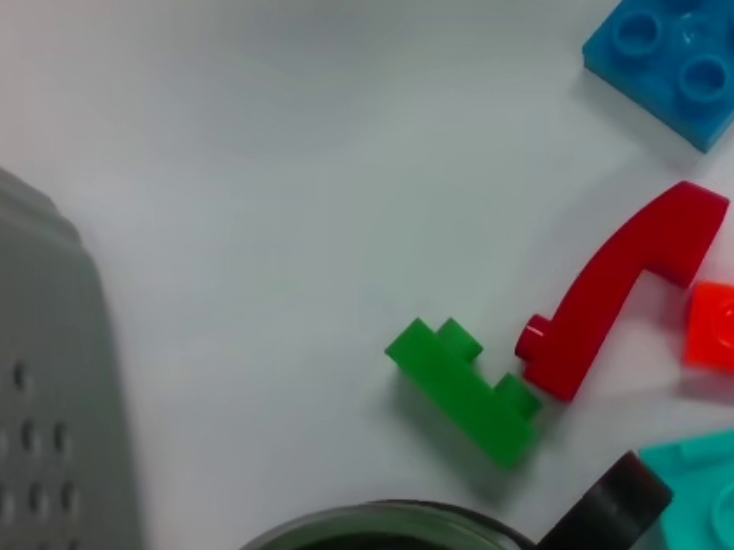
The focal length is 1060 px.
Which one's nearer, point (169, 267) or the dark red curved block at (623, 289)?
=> the dark red curved block at (623, 289)
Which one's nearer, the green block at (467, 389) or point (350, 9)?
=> the green block at (467, 389)
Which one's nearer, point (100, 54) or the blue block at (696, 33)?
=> the blue block at (696, 33)
